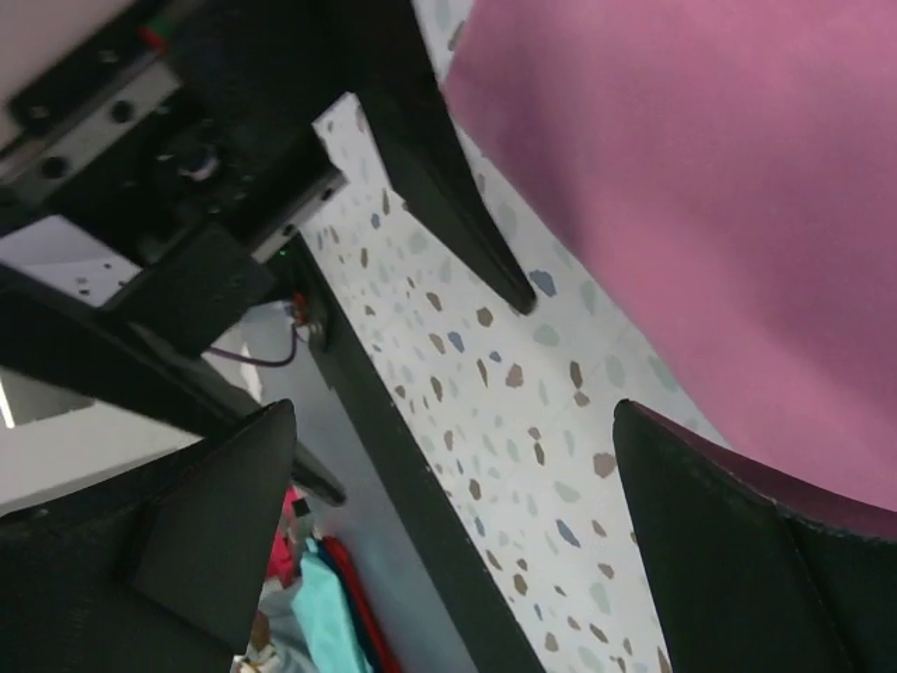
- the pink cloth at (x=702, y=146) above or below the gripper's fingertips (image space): above
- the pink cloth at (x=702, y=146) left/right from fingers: right: 7.6 centimeters
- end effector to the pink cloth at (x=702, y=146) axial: 7.3 centimeters
